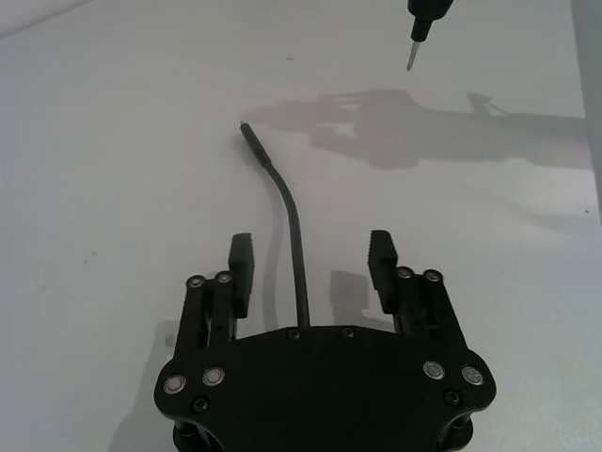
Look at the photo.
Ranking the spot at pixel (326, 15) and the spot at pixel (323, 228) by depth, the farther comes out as the spot at pixel (326, 15).
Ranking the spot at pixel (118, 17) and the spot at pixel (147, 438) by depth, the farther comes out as the spot at pixel (118, 17).
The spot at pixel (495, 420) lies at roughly 15.2cm from the camera.
